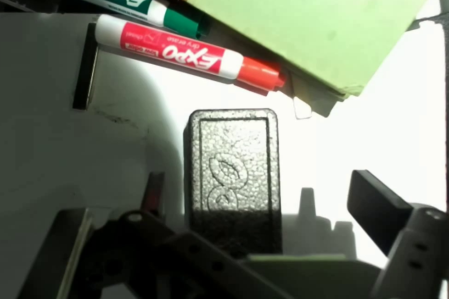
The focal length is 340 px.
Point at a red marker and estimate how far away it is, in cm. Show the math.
Location: (180, 49)
Edges: (95, 27), (281, 79)
Apparent span = sqrt((281 - 95)**2 + (79 - 27)**2) = 193 px
Real span ~ 11.9 cm
Depth = focal length * real span / apparent span = 340 * 11.9 / 193 = 21.0 cm
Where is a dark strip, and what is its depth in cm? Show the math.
Location: (86, 70)
Edges: (79, 110), (94, 23)
Apparent span = sqrt((94 - 79)**2 + (110 - 23)**2) = 88 px
Real span ~ 5.8 cm
Depth = focal length * real span / apparent span = 340 * 5.8 / 88 = 22.4 cm
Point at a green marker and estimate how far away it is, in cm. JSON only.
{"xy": [125, 3], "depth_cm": 20.4}
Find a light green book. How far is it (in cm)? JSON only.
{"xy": [300, 24], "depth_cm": 17.9}
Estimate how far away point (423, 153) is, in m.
0.203
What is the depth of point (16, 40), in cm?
23.0
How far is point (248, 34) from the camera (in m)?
0.183
